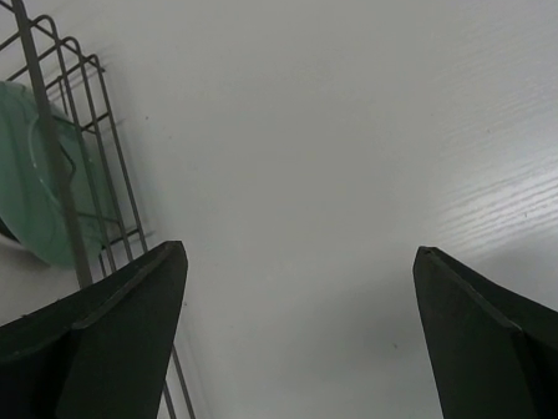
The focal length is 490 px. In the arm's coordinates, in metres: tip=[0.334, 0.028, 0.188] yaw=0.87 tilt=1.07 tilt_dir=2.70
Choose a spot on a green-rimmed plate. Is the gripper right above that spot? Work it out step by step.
Green-rimmed plate: pixel (10, 155)
Spot straight below the gripper: (429, 260)
Gap right in the picture ≈ -0.249 m
Gap up in the picture ≈ 0.072 m
Picture right, in the arm's axes = (cos(yaw), sin(yaw)) = (cos(0.87), sin(0.87)) = (0.645, 0.764)
Picture up, in the arm's axes = (-sin(yaw), cos(yaw)) = (-0.764, 0.645)
Move = gap right × picture right + gap up × picture up = -0.249 × (0.645, 0.764) + 0.072 × (-0.764, 0.645) = (-0.216, -0.144) m
Target = tip + move = (0.334, 0.028) + (-0.216, -0.144) = (0.118, -0.116) m
Distance to move = √((-0.216)² + (-0.144)²) = 0.260 m
Lined up (within 0.02 m)? 0.260 ≥ 0.02, so no
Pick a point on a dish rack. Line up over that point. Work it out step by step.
Dish rack: pixel (81, 77)
Spot straight below the gripper: (429, 260)
Gap right in the picture ≈ -0.321 m
Gap up in the picture ≈ 0.179 m
Picture right, in the arm's axes = (cos(yaw), sin(yaw)) = (cos(0.87), sin(0.87)) = (0.645, 0.764)
Picture up, in the arm's axes = (-sin(yaw), cos(yaw)) = (-0.764, 0.645)
Move = gap right × picture right + gap up × picture up = -0.321 × (0.645, 0.764) + 0.179 × (-0.764, 0.645) = (-0.344, -0.130) m
Target = tip + move = (0.334, 0.028) + (-0.344, -0.130) = (-0.010, -0.102) m
Distance to move = √((-0.344)² + (-0.130)²) = 0.368 m
Already lined up (within 0.02 m)? 0.368 ≥ 0.02, so no
